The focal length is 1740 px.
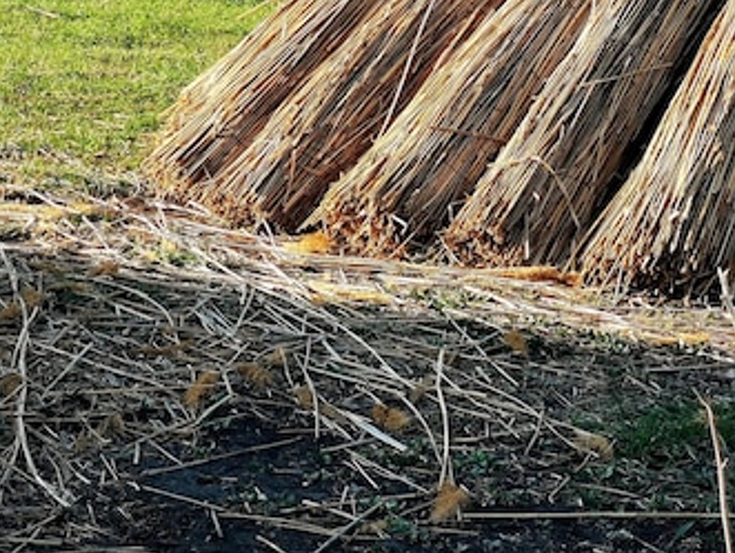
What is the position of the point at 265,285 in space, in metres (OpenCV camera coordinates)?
(-0.28, 0.02, 4.75)

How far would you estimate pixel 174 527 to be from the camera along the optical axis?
11.1 ft

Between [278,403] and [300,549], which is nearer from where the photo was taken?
[300,549]

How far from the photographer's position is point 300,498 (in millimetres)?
3554

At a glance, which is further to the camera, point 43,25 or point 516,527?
point 43,25

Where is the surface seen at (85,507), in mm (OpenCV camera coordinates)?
(-560, 458, 3451)

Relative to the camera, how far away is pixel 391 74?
17.5 feet

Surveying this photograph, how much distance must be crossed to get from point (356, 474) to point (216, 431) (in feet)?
1.20

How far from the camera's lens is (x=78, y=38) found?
7909 millimetres

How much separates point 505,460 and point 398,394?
393 millimetres

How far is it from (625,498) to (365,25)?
2.28 metres

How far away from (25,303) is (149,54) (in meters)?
3.47

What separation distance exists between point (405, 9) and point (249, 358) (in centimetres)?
157

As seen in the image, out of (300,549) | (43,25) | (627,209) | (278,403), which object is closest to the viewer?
(300,549)

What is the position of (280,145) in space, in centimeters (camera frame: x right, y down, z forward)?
(-27, -40, 537)

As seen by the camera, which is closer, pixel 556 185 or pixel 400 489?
pixel 400 489

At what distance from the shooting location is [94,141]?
6.20m

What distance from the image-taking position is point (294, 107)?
5.41 m

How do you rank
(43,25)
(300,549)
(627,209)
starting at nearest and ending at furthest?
1. (300,549)
2. (627,209)
3. (43,25)

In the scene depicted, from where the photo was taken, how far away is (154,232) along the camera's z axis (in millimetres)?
5182

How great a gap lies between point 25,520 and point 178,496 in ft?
1.07

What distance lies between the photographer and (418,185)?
5.11 meters

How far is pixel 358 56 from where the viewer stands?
5362 mm
